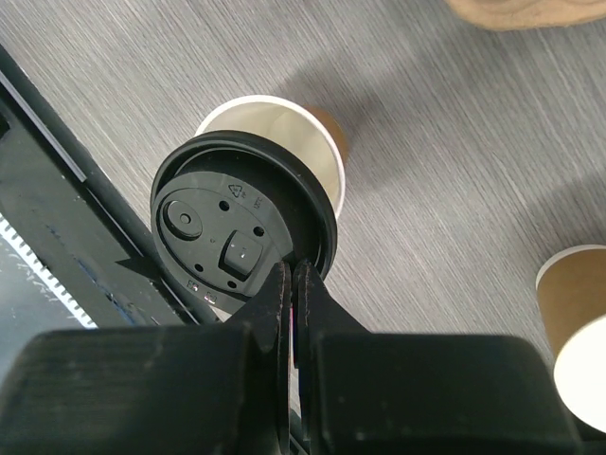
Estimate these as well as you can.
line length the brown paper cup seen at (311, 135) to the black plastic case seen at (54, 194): 30.1 centimetres
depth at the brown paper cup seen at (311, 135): 18.9 centimetres
